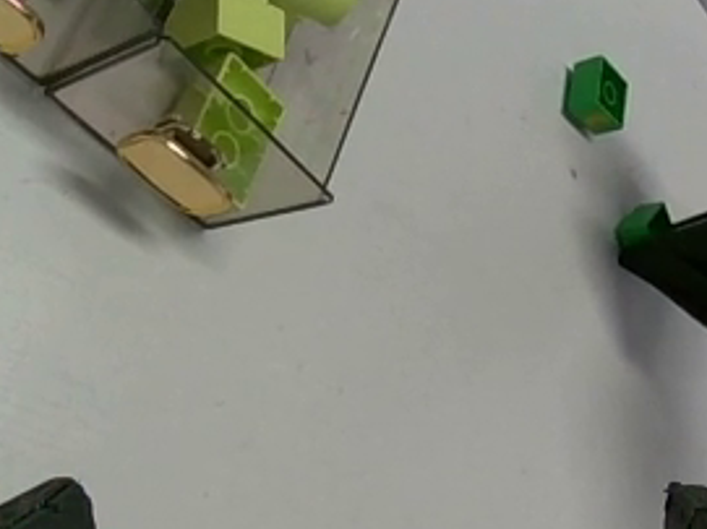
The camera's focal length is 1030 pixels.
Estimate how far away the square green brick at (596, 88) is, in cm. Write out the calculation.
Physical span ≈ 4.2 cm
Edge pixels: (596, 58), (596, 134)
Apparent span = 134 − 58 = 76 px
Depth = focal length × physical span / apparent span = 1030 × 4.2 / 76 = 56.9 cm
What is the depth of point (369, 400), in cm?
45.1
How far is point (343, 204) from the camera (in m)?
0.45
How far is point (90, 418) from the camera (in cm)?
34.4
